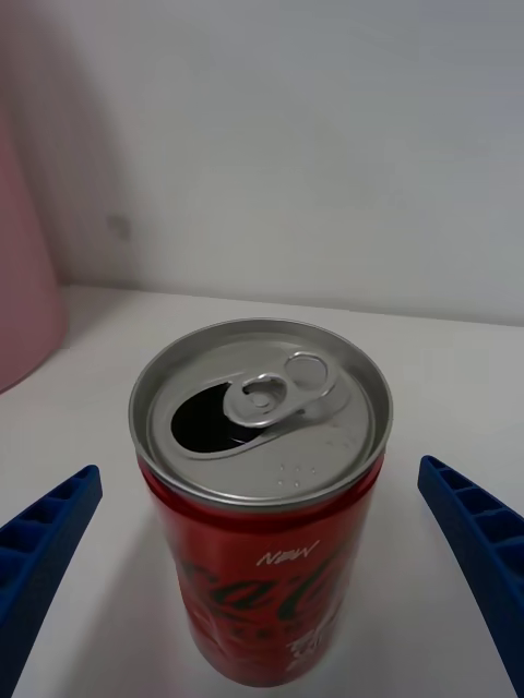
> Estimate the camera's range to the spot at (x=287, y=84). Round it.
Its depth is about 0.23 m.
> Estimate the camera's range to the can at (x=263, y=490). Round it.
Its depth is about 0.07 m.
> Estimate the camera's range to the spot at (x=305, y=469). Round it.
Its depth is about 0.08 m.
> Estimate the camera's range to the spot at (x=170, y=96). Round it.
Its depth is about 0.24 m.
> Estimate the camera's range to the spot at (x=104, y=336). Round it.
Its depth is about 0.27 m.
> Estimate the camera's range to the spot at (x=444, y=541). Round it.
Its depth is about 0.16 m.
